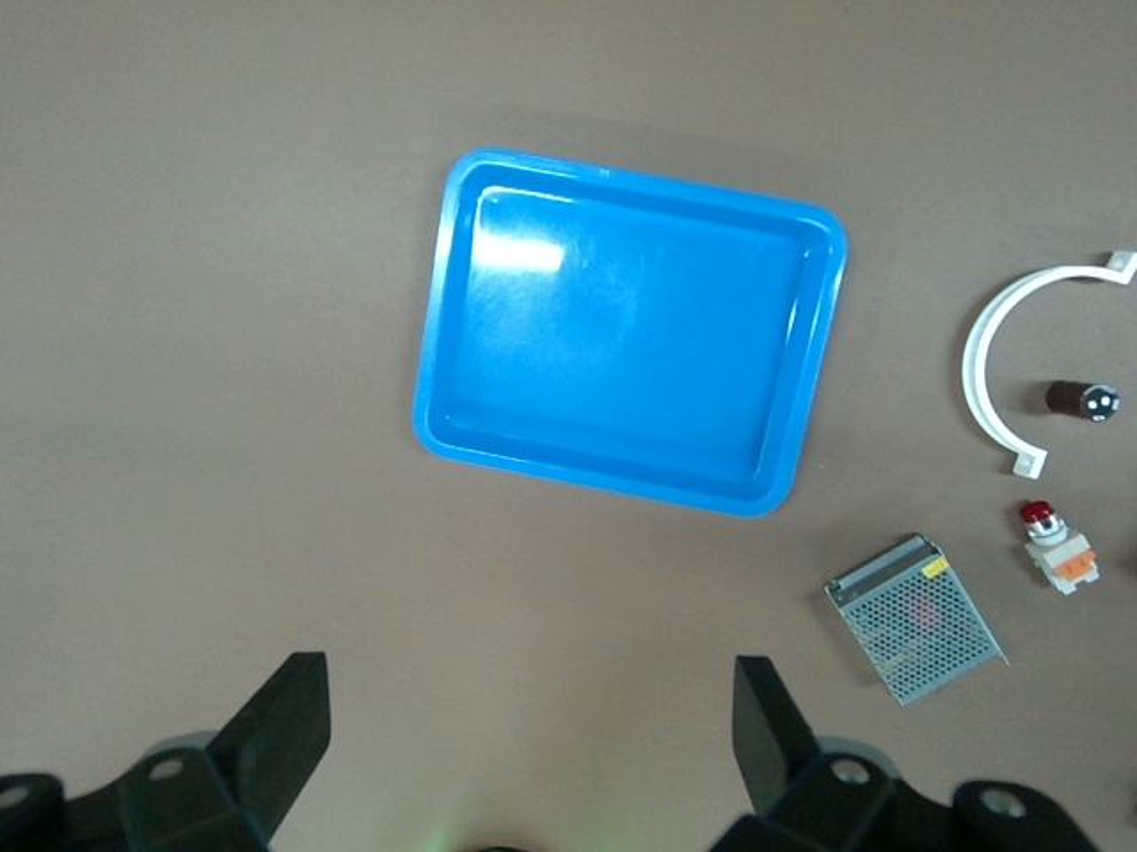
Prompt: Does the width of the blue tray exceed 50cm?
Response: No

